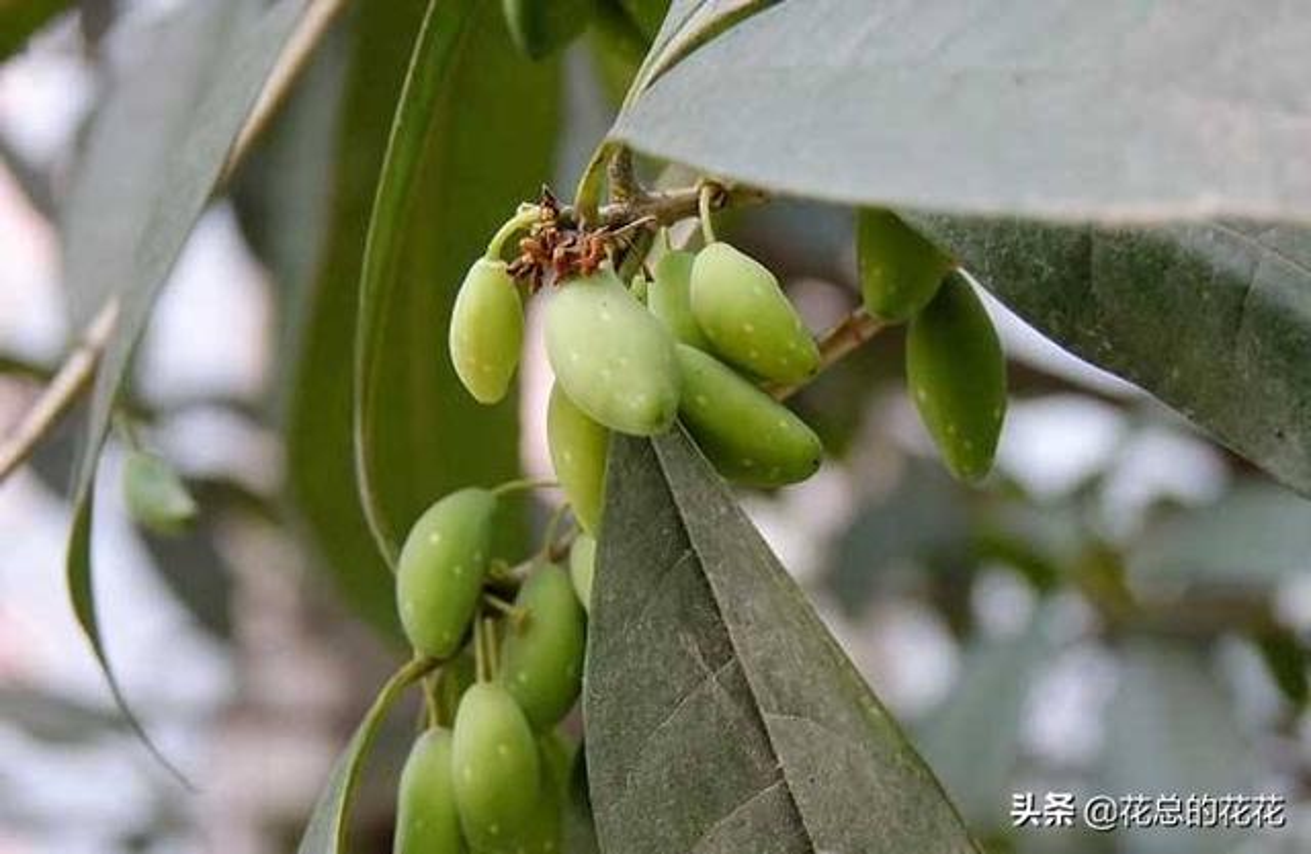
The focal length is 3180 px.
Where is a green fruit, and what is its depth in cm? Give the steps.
Pixel: (957, 377)
Edge pixels: (947, 281), (971, 480)
Span in the image = √((971 − 947)² + (480 − 281)²) = 200 px
Actual span ≈ 1.7 cm
Distance from the camera = focal length × actual span ÷ span in the image = 3180 × 1.7 ÷ 200 = 27.0 cm
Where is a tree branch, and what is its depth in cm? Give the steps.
Pixel: (838, 347)
Edge pixels: (775, 398), (873, 316)
Span in the image = √((873 − 775)² + (398 − 316)²) = 128 px
Actual span ≈ 1.2 cm
Distance from the camera = focal length × actual span ÷ span in the image = 3180 × 1.2 ÷ 128 = 29.8 cm
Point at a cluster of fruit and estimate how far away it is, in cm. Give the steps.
Pixel: (652, 365)
Edge pixels: (451, 332), (808, 377)
Span in the image = √((808 − 451)² + (377 − 332)²) = 360 px
Actual span ≈ 2.9 cm
Distance from the camera = focal length × actual span ÷ span in the image = 3180 × 2.9 ÷ 360 = 25.6 cm
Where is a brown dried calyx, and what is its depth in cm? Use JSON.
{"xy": [560, 246], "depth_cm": 24.9}
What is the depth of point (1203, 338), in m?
0.252
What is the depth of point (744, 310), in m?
0.252
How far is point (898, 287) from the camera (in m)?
0.267
